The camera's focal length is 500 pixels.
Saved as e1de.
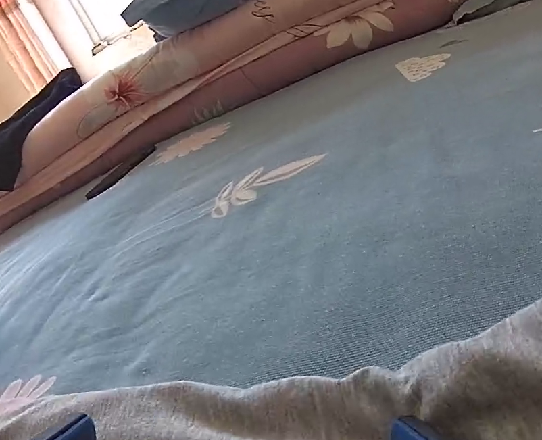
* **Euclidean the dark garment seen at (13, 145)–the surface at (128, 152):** 11.1 inches
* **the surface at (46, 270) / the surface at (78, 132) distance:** 21.5 inches
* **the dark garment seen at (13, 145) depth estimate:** 40.1 inches
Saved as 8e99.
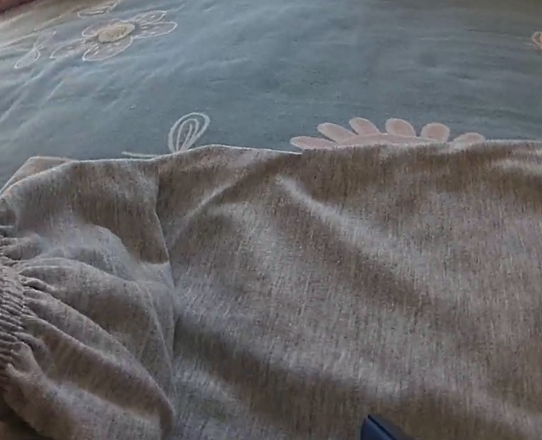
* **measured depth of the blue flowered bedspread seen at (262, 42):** 21.1 inches
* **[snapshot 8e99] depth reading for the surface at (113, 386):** 4.7 inches
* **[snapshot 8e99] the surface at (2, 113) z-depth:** 19.2 inches
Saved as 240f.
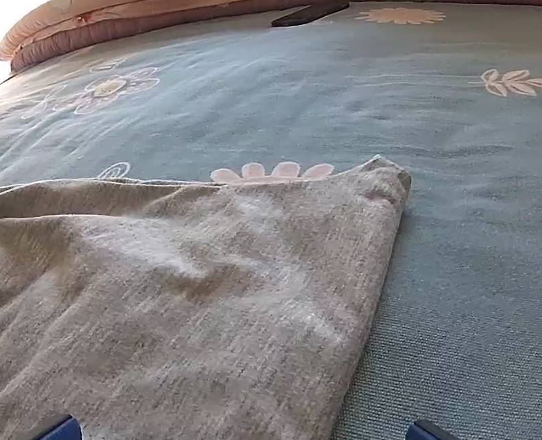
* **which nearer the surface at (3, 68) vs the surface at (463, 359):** the surface at (463, 359)
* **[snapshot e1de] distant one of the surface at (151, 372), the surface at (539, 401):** the surface at (151, 372)
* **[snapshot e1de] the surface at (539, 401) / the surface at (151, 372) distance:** 7.8 inches
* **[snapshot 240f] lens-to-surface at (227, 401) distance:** 6.4 inches
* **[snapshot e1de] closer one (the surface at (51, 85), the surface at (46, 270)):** the surface at (46, 270)
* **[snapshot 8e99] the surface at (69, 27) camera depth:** 30.1 inches
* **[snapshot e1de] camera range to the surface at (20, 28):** 91.3 inches
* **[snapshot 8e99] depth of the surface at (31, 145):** 16.0 inches
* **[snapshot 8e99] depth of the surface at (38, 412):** 4.2 inches
